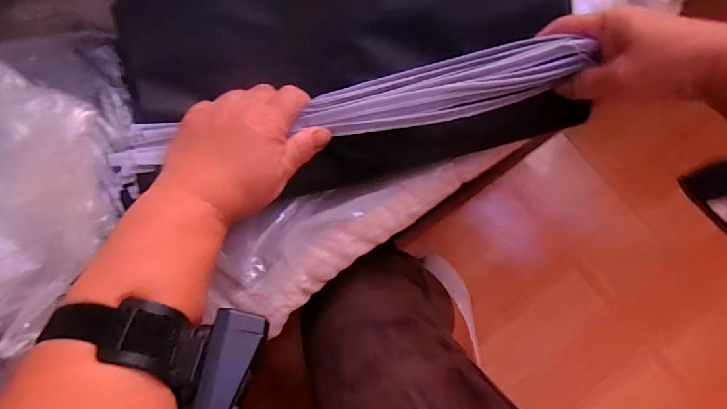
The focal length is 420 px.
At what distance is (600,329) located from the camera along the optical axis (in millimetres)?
808

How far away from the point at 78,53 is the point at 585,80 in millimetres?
426

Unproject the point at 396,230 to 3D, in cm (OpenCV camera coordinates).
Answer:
(3.0, 2.4, 38.8)

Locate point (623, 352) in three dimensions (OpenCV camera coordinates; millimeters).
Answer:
(478, 273, 788)

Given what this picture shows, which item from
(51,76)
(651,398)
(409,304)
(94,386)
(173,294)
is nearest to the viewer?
(94,386)

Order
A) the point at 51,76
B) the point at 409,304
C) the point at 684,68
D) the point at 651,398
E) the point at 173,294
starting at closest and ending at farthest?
the point at 173,294 < the point at 684,68 < the point at 51,76 < the point at 409,304 < the point at 651,398

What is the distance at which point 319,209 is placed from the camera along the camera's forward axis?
374 mm

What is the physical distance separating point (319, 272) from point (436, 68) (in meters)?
0.20

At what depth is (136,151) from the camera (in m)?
0.32

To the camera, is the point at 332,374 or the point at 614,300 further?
the point at 614,300

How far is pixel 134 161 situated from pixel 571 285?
0.80 metres

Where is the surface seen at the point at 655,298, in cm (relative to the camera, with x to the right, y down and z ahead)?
(52.9, 17.1, 77.5)

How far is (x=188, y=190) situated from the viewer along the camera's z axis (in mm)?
273

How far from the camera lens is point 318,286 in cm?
38.2

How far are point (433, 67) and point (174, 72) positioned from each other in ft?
0.71

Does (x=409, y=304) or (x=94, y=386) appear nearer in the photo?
(x=94, y=386)

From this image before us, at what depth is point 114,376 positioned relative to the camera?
205 millimetres

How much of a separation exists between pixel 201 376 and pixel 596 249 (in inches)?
31.07

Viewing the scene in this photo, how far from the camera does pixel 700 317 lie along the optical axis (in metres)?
0.73

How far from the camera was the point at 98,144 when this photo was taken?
0.33 metres

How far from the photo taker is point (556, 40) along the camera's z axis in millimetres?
328

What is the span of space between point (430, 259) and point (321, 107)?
0.51 m

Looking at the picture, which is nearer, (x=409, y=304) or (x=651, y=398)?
(x=409, y=304)
